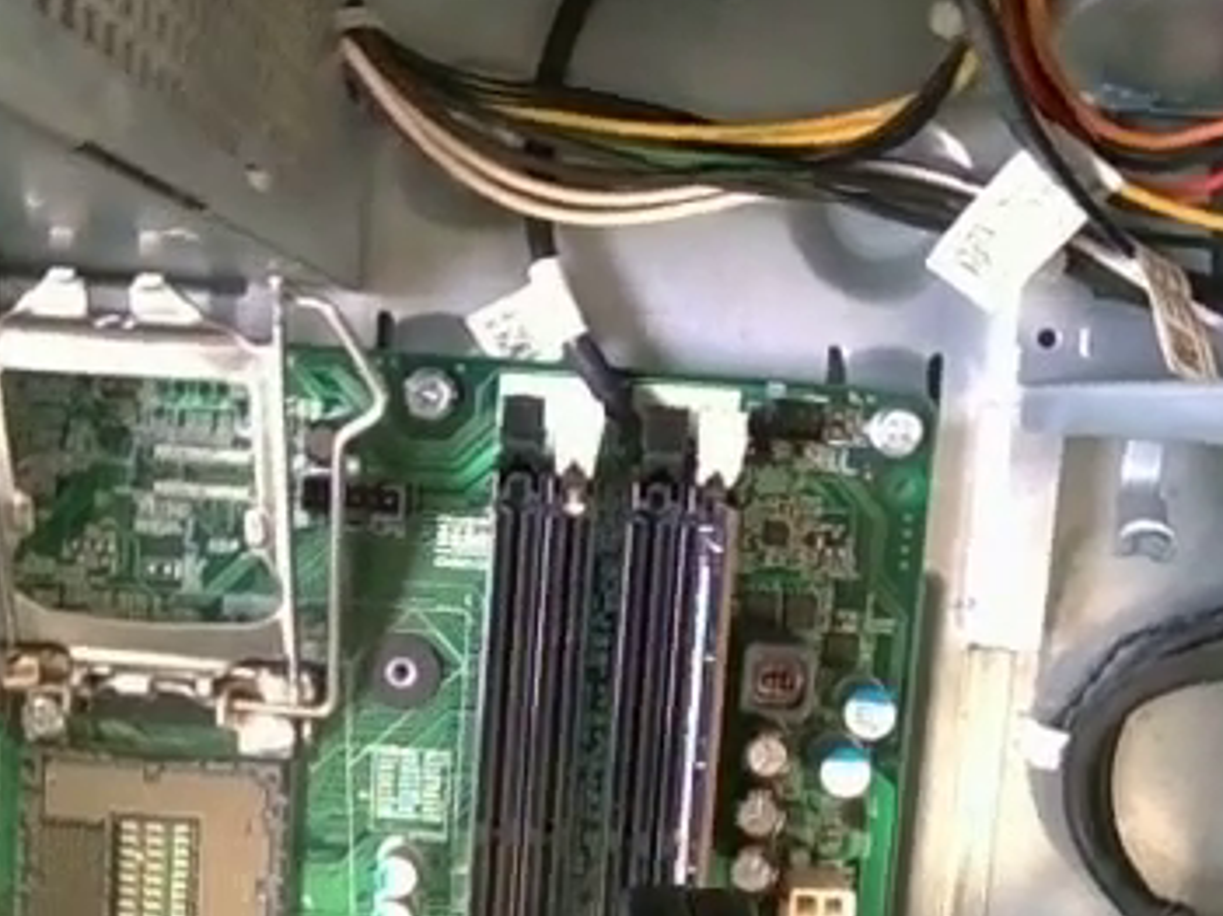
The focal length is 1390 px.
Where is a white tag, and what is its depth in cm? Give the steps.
Pixel: (1022, 222)
Edges: (958, 287), (1056, 182)
Size in the image = sqrt((1056 - 958)^2 + (287 - 182)^2) = 144 px
True size: about 1.9 cm
Depth = focal length * true size / size in the image = 1390 * 1.9 / 144 = 18.3 cm
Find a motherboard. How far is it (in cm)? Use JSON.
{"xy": [145, 697], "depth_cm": 21.6}
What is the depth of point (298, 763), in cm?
21.9
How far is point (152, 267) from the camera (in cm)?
17.5
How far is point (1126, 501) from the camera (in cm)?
20.8
